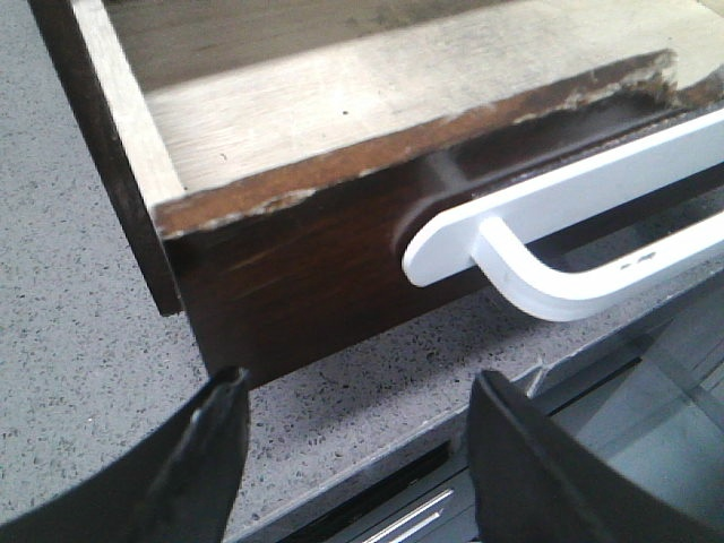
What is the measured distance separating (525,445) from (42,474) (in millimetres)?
251

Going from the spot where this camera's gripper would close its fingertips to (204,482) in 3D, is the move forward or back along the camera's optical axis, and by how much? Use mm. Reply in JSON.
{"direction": "back", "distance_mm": 35}

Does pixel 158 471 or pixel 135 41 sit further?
pixel 135 41

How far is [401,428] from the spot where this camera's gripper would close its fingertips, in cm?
16.7

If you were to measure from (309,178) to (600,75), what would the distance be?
0.080 metres

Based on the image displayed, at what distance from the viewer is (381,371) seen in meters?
0.291

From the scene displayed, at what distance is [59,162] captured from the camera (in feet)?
1.261

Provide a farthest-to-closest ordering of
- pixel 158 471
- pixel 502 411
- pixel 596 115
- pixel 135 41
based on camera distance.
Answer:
pixel 135 41 → pixel 596 115 → pixel 502 411 → pixel 158 471

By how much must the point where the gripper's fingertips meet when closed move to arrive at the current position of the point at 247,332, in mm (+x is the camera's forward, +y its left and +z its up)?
(20, 28, 13)

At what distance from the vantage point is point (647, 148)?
158 mm

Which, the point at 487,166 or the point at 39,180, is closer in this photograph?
the point at 487,166

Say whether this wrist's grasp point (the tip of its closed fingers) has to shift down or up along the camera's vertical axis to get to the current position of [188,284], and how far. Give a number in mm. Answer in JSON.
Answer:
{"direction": "up", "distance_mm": 26}

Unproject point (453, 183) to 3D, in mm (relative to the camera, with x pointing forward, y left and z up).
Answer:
(136, -22, 16)

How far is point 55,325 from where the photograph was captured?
304 millimetres

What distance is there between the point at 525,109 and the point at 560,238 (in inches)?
2.36

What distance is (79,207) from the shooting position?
35.9 cm

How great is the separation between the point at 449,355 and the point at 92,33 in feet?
0.711

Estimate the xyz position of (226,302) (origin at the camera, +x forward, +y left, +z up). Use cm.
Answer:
(12.5, 3.1, -1.2)

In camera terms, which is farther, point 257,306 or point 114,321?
point 114,321

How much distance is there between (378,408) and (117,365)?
0.137 m

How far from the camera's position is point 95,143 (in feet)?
0.717

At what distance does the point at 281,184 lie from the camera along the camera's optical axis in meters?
0.114

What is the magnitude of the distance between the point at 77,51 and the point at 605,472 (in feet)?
0.644

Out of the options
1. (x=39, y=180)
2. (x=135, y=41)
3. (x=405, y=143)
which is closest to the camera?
(x=405, y=143)

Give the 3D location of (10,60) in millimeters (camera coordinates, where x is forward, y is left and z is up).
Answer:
(457, 286, 153)

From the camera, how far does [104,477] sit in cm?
7.2

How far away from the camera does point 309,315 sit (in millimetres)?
144
